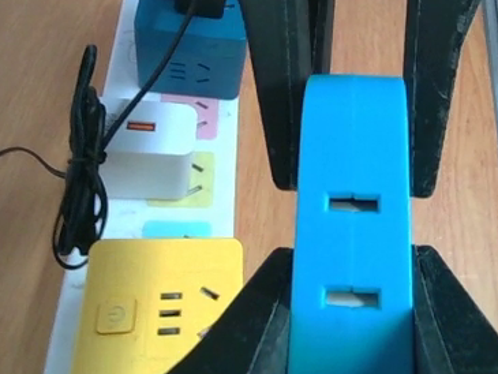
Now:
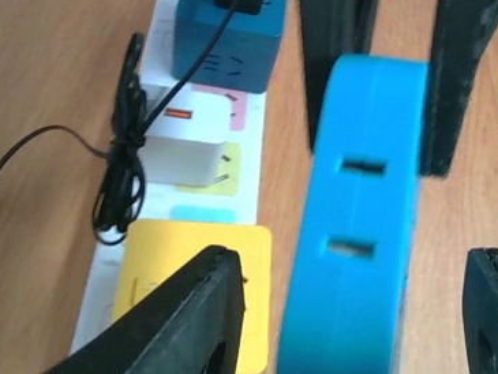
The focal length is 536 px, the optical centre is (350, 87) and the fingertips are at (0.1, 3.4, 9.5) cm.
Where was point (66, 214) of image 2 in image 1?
[36, 238]
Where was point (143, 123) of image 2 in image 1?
[103, 139]
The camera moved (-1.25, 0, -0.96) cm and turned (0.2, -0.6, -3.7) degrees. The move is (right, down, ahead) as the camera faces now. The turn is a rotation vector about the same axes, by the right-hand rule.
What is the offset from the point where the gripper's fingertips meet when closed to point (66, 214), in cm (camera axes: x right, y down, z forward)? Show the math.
Match in image 1: (36, 238)
Lens distortion: small
With the camera's turn undone = (36, 238) rotated by (-0.2, 0.6, 3.7) degrees = (34, 219)
Shift in x = 34 − 66 = -32 px
Pixels from centre = 34 − 350 = -316 px
Depth = (focal length × move right − pixels from centre × move ahead) ÷ shift = (536 × (-1.25) − (-316) × (-0.96)) ÷ (-32) = (-670 − 303.36) ÷ (-32) = -973.36 ÷ (-32) = 30.4 cm
Right of the camera ≈ -16.3 cm
Down from the camera ≈ 7.3 cm
Offset = (right, down, depth) − fingertips = (-16.3, 7.3, 30.4) − (0.1, 3.4, 9.5) = (-16.4, 3.9, 20.9) cm
Between the fingers? no
